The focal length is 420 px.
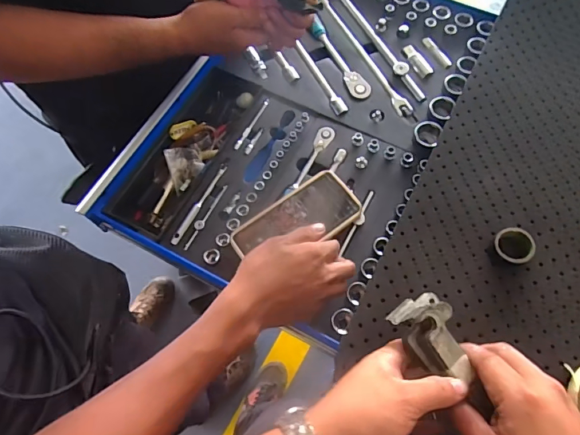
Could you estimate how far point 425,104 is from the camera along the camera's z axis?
0.631 meters

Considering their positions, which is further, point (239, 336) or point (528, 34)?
point (528, 34)

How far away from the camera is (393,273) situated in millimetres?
453

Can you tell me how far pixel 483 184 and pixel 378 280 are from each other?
17.2cm

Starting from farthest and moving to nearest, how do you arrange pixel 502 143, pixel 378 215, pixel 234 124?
pixel 234 124 → pixel 378 215 → pixel 502 143

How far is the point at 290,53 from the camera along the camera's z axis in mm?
684

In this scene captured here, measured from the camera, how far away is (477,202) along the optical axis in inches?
18.88

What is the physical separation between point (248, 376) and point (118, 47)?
105.5cm

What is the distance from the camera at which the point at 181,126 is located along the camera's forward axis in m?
0.651

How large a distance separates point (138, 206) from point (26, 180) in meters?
1.229

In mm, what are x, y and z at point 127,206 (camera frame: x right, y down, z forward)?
(-229, -16, 605)

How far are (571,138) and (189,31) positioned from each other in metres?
0.492

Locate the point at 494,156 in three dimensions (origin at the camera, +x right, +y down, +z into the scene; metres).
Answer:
(0.246, -0.073, 0.504)

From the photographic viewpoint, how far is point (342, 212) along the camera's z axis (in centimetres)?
55.8

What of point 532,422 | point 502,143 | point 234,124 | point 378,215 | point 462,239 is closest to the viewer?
point 532,422

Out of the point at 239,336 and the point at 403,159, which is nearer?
the point at 239,336

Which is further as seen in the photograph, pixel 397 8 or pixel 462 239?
pixel 397 8

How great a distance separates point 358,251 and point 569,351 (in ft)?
0.806

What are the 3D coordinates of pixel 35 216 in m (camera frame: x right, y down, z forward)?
(-0.934, -0.005, 1.580)

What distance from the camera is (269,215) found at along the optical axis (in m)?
0.562

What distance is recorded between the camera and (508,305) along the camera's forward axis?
0.434 m

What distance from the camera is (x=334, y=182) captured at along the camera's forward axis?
57.4 cm

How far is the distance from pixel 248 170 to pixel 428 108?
0.281m
